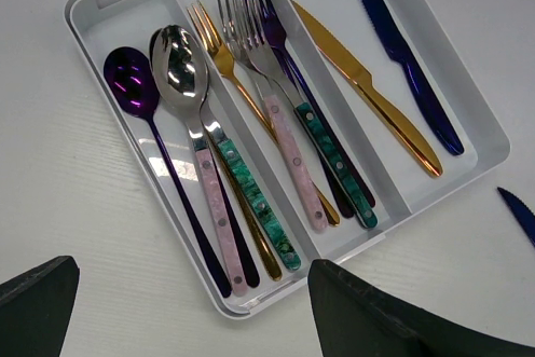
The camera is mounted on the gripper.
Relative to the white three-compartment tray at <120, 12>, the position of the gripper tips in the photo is lower.
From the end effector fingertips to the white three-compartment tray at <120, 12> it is 11 inches.
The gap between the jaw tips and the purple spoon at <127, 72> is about 9 inches.
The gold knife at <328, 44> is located 11 inches from the end effector's fingertips.
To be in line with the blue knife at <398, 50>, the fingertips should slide 7 inches to the right.
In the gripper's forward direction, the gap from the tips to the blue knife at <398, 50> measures 10 inches.
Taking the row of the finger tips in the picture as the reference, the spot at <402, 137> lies above it.
